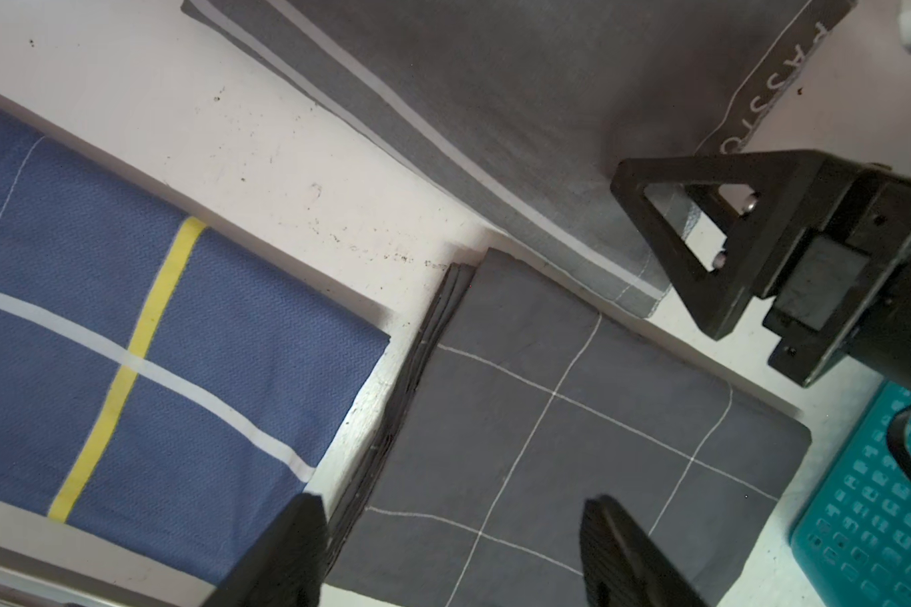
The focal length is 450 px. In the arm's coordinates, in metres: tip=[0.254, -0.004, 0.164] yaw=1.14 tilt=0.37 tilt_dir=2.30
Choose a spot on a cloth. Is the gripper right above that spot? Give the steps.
Cloth: at (87, 365)
Where the gripper would land: (409, 327)
Error right in the picture ≈ -0.158 m
Error up in the picture ≈ -0.010 m
Picture right, in the arm's axes = (cos(yaw), sin(yaw)) = (cos(1.14), sin(1.14)) = (0.418, 0.909)
Picture up, in the arm's axes = (-sin(yaw), cos(yaw)) = (-0.909, 0.418)
Move = error right × picture right + error up × picture up = -0.158 × (0.418, 0.909) + (-0.010) × (-0.909, 0.418) = (-0.057, -0.148) m
Goal = tip + move = (0.254, -0.004) + (-0.057, -0.148) = (0.197, -0.152) m
Length of the move = √((-0.057)² + (-0.148)²) = 0.159 m
Lined up (within 0.02 m)? 0.159 ≥ 0.02, so no
